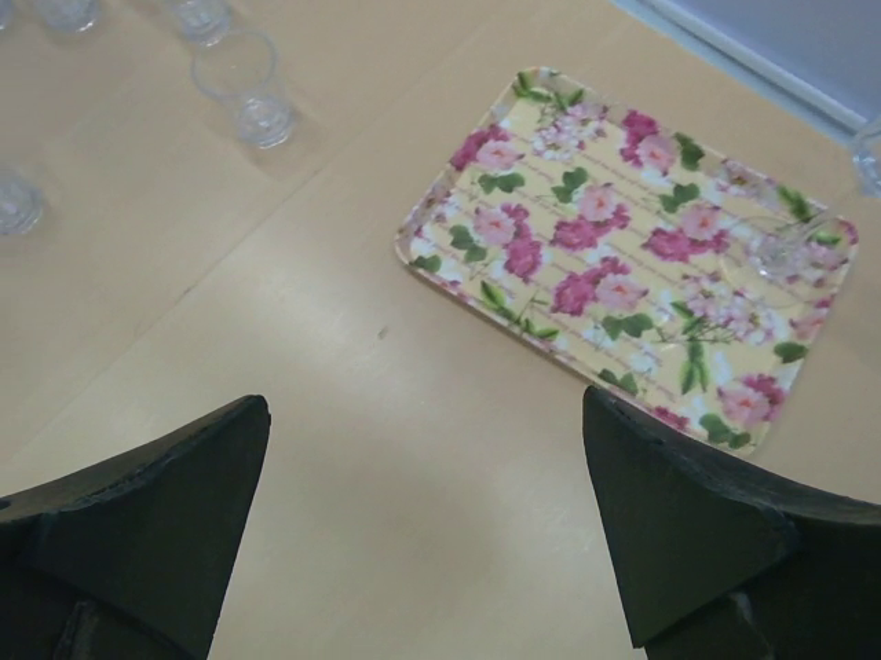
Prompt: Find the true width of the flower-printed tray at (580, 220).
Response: About 11.7 inches.

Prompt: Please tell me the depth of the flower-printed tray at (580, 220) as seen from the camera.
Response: Approximately 16.7 inches.

